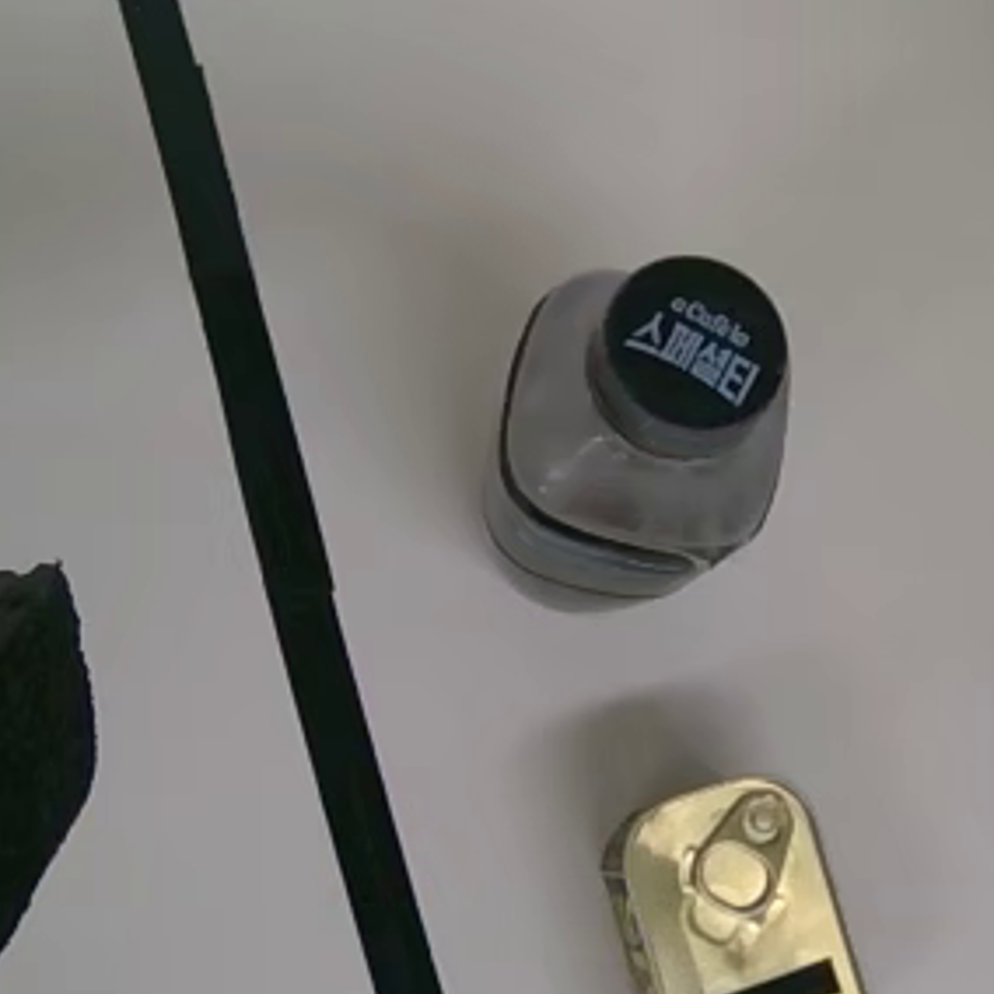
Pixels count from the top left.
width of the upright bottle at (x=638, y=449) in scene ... 6.5cm
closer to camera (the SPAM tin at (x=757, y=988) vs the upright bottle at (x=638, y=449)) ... the upright bottle
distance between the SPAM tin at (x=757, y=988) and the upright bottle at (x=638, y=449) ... 16.5cm
